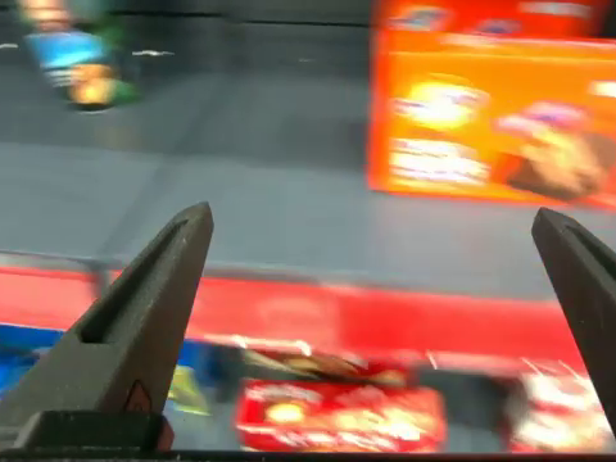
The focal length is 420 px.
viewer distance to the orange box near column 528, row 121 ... 0.249m
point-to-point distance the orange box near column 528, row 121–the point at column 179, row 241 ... 0.232m
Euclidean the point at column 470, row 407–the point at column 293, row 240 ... 0.459m
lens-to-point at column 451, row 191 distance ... 0.293m
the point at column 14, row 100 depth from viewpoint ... 0.465m
